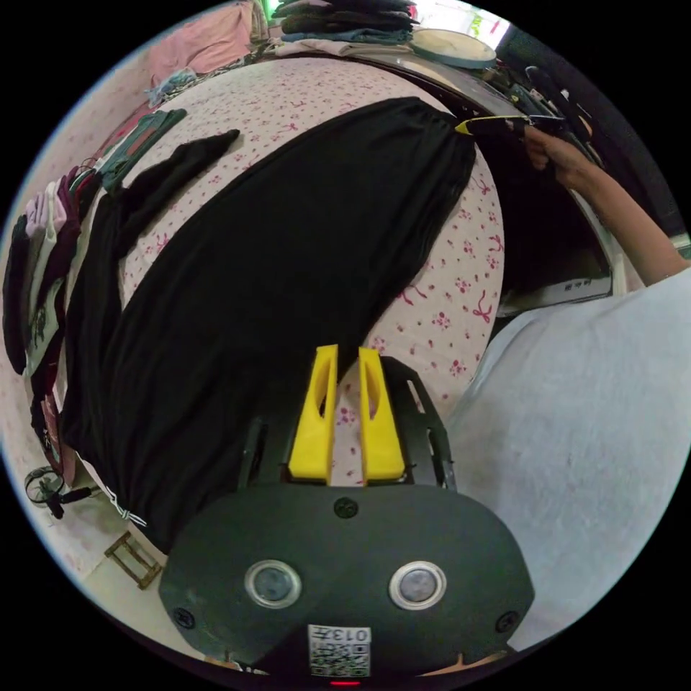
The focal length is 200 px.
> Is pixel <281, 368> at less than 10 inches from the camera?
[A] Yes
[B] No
A
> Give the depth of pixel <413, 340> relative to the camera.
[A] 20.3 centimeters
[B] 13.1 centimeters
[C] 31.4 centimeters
A
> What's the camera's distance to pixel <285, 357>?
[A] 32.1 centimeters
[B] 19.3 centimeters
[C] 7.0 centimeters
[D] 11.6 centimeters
B
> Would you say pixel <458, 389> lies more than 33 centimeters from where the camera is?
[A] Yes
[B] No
B
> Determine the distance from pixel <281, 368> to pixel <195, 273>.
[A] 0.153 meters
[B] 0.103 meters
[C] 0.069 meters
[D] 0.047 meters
A
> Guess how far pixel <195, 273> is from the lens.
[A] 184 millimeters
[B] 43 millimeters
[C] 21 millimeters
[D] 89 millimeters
A
